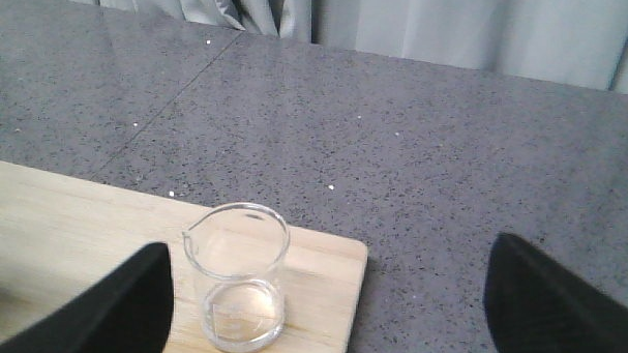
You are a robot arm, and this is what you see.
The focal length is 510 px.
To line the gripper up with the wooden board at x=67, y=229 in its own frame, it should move 0.163 m to the left and 0.094 m down.
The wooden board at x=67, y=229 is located 0.260 m from the end effector's fingertips.
